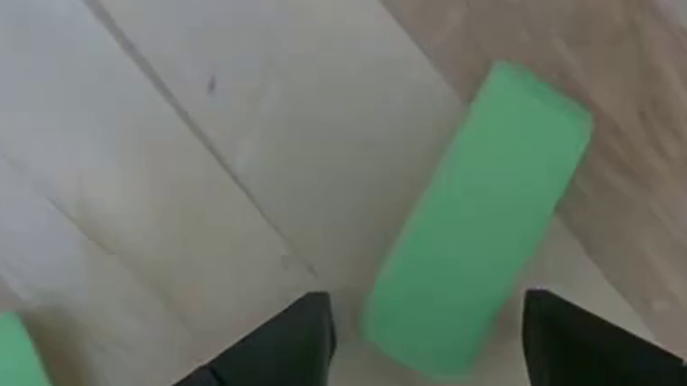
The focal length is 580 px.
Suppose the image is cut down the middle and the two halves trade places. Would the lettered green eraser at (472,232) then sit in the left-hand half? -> yes
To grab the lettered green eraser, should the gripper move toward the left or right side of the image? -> right
